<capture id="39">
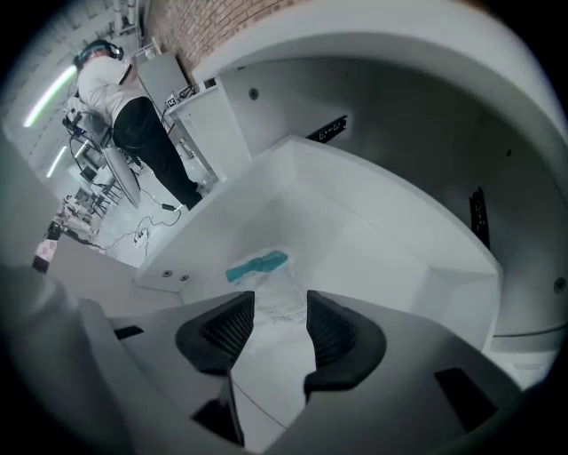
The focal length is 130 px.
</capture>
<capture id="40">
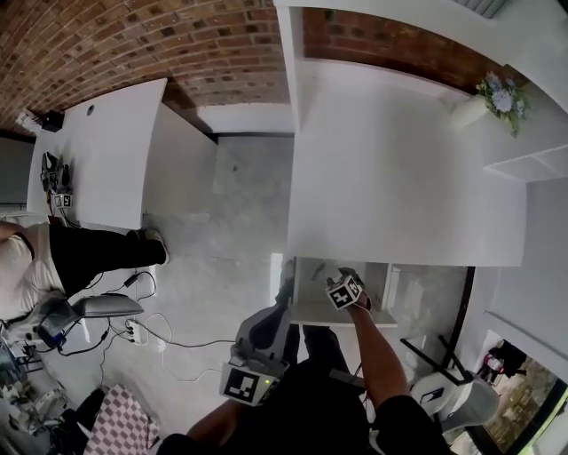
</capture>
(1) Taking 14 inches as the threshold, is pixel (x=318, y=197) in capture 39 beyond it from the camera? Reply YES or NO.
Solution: NO
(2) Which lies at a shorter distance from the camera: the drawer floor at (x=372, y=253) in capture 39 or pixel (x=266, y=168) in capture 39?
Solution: the drawer floor at (x=372, y=253) in capture 39
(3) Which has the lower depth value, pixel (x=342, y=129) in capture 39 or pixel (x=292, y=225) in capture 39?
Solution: pixel (x=292, y=225) in capture 39
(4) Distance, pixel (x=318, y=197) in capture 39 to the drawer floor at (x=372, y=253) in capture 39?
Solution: 4.6 inches
